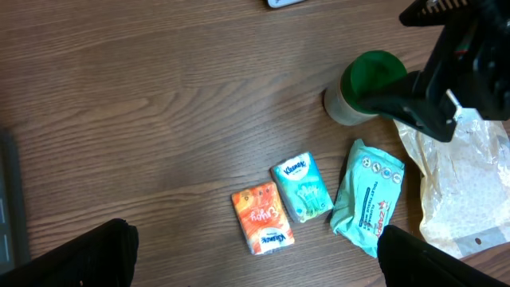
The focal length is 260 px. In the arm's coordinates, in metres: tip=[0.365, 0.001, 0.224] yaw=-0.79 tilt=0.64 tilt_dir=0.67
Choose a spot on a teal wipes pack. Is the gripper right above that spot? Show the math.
Teal wipes pack: pixel (369, 190)
Spot straight below the gripper: (240, 205)
Gap right in the picture ≈ 0.155 m
Gap up in the picture ≈ 0.018 m
Picture right, in the arm's axes = (cos(yaw), sin(yaw)) = (cos(-0.79), sin(-0.79)) = (0.704, -0.710)
Picture up, in the arm's axes = (-sin(yaw), cos(yaw)) = (0.710, 0.704)
Move = gap right × picture right + gap up × picture up = 0.155 × (0.704, -0.710) + 0.018 × (0.710, 0.704) = (0.122, -0.097) m
Goal = tip + move = (0.365, 0.001) + (0.122, -0.097) = (0.487, -0.096) m
Length of the move = √(0.122² + (-0.097)²) = 0.156 m
Lined up (within 0.02 m)? 0.156 ≥ 0.02, so no
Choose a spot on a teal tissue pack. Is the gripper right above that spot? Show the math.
Teal tissue pack: pixel (296, 174)
Spot straight below the gripper: (240, 205)
Gap right in the picture ≈ 0.064 m
Gap up in the picture ≈ 0.035 m
Picture right, in the arm's axes = (cos(yaw), sin(yaw)) = (cos(-0.79), sin(-0.79)) = (0.704, -0.710)
Picture up, in the arm's axes = (-sin(yaw), cos(yaw)) = (0.710, 0.704)
Move = gap right × picture right + gap up × picture up = 0.064 × (0.704, -0.710) + 0.035 × (0.710, 0.704) = (0.070, -0.021) m
Goal = tip + move = (0.365, 0.001) + (0.070, -0.021) = (0.435, -0.020) m
Length of the move = √(0.070² + (-0.021)²) = 0.073 m
Lined up (within 0.02 m)? 0.073 ≥ 0.02, so no
